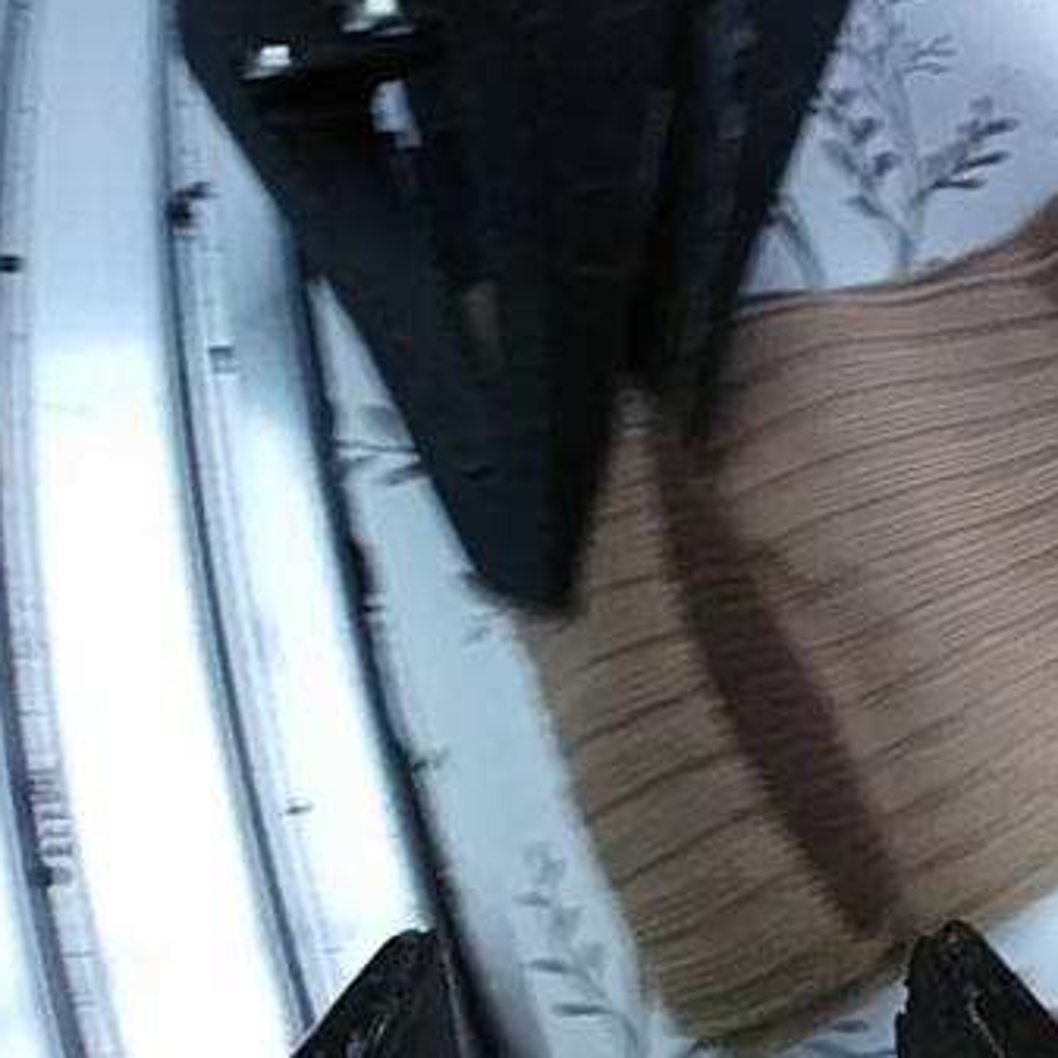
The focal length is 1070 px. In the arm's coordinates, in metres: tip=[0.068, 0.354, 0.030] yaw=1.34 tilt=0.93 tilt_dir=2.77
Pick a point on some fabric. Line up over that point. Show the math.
Fabric: pixel (1050, 522)
Going straight down, the gripper lands at: (682, 976)
Error right in the picture ≈ 0.052 m
Error up in the picture ≈ 0.054 m
Picture right, in the arm's axes = (cos(yaw), sin(yaw)) = (cos(1.34), sin(1.34)) = (0.229, 0.973)
Picture up, in the arm's axes = (-sin(yaw), cos(yaw)) = (-0.973, 0.229)
Move = error right · picture right + error up · picture up = 0.052 · (0.229, 0.973) + 0.054 · (-0.973, 0.229) = (-0.041, 0.063) m
Goal = tip + move = (0.068, 0.354) + (-0.041, 0.063) = (0.027, 0.417) m
Length of the move = √((-0.041)² + 0.063²) = 0.075 m
Already lined up (within 0.02 m)? 0.075 ≥ 0.02, so no
